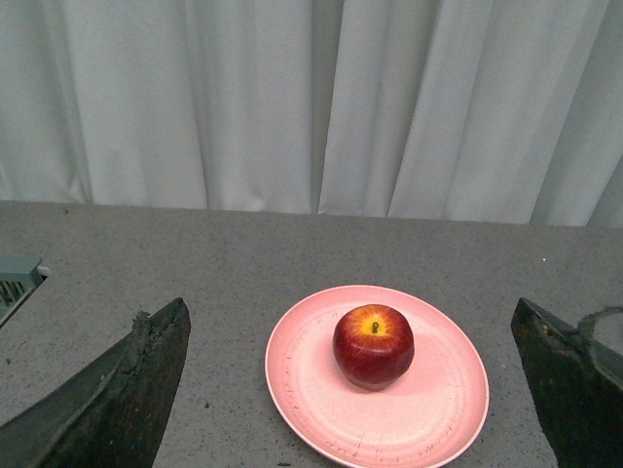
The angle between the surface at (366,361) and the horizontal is 67°.
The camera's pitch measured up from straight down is 58°.
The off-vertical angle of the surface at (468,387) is 61°.
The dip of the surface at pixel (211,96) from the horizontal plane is 89°.
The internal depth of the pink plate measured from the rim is 2.4 centimetres.
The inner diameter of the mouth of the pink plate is 20.8 centimetres.
